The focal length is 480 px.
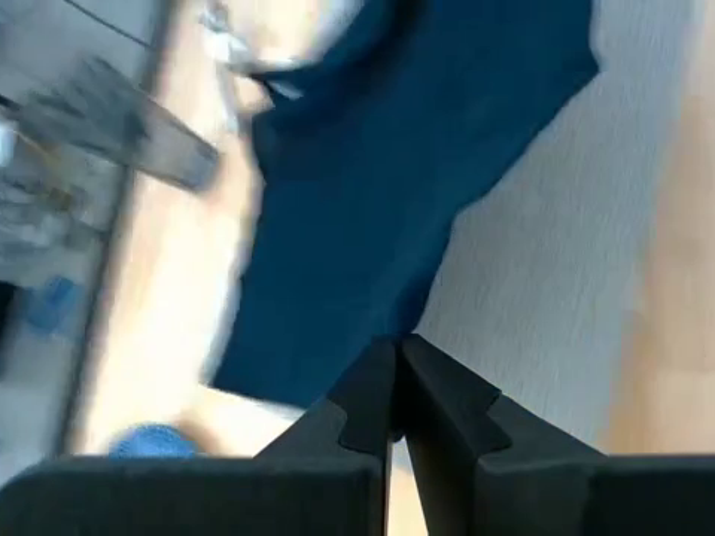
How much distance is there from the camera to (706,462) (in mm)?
35

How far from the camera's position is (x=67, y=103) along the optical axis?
1.513 feet

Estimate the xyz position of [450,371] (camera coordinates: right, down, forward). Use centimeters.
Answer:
(1.6, 1.8, 8.4)

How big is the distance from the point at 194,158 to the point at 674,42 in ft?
1.49

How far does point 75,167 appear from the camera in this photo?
2508mm

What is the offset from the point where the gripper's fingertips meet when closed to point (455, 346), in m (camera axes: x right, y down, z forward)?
(0.065, 0.039, 0.255)

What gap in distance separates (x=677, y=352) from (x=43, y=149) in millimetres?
3165

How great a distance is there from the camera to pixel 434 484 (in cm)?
7.7

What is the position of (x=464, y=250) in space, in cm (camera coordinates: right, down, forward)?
(8.4, -1.3, 38.3)

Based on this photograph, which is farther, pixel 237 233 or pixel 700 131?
pixel 237 233

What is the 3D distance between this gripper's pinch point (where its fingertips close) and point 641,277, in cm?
27.1

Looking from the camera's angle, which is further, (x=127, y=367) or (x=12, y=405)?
(x=12, y=405)

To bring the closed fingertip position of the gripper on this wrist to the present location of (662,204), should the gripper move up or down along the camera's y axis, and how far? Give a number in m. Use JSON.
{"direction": "up", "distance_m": 0.062}

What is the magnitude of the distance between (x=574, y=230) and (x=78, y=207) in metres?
2.57

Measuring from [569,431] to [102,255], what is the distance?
581 mm

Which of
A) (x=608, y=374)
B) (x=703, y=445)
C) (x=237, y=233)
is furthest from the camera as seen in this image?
(x=237, y=233)

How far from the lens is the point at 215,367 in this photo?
469 mm

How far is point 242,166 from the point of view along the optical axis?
1.809 feet

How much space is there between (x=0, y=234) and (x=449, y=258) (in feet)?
9.68

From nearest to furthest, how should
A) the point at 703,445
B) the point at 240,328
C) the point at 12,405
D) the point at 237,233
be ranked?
1. the point at 703,445
2. the point at 240,328
3. the point at 237,233
4. the point at 12,405

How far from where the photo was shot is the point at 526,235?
14.22 inches

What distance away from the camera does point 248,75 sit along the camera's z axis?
1.915 ft

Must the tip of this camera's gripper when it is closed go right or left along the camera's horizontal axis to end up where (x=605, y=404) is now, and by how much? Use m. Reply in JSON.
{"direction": "right", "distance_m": 0.148}

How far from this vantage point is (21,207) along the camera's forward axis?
2.59m

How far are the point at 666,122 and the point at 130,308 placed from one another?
1.870ft

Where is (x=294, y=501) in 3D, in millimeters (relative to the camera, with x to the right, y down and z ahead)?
(-5, 17, 34)

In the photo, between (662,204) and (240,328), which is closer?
(662,204)
